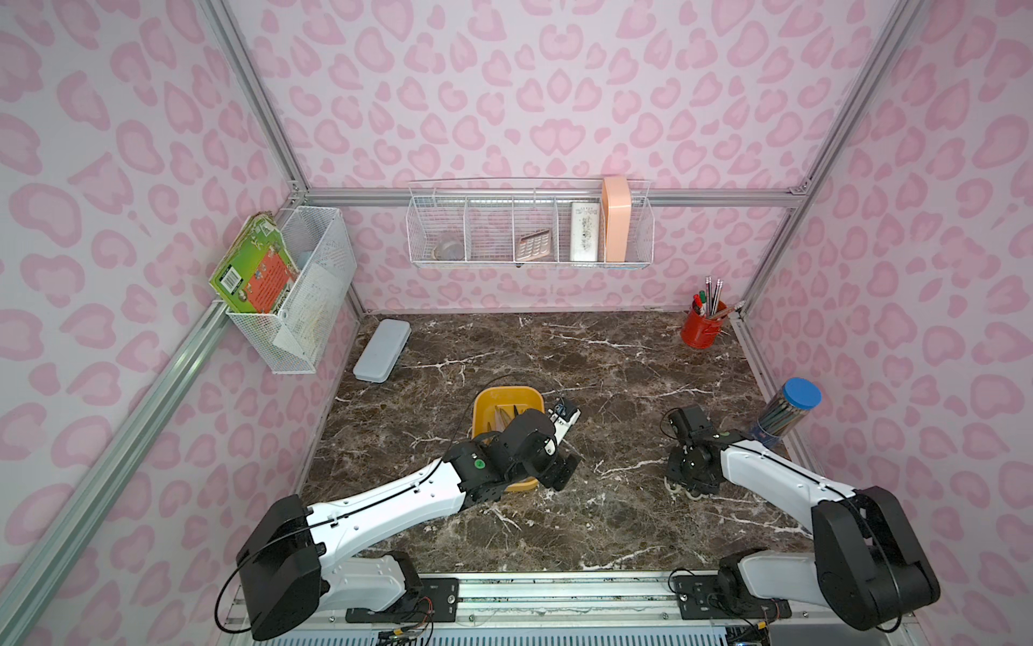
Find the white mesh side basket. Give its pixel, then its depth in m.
(279, 278), 0.795 m
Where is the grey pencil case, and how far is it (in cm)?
(384, 345), 113.3 cm
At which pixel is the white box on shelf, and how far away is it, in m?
(584, 216), 0.935 m
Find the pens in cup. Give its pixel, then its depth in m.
(706, 303), 1.105 m
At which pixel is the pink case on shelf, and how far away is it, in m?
(616, 194), 0.831 m
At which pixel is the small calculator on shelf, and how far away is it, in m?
(538, 244), 0.959 m
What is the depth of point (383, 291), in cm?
122.4
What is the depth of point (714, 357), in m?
1.121
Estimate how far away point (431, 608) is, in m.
0.737
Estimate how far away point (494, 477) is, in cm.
55.3
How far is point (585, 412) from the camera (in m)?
1.011
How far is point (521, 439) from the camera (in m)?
0.569
